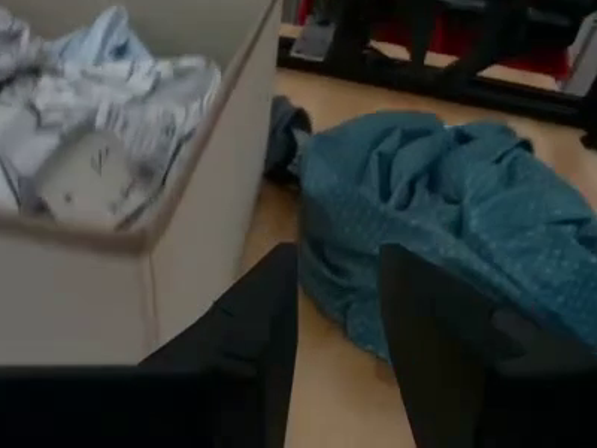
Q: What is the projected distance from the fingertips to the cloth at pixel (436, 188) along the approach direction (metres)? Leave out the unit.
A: 0.248
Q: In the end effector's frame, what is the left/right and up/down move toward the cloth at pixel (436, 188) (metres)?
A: right by 0.096, down by 0.073
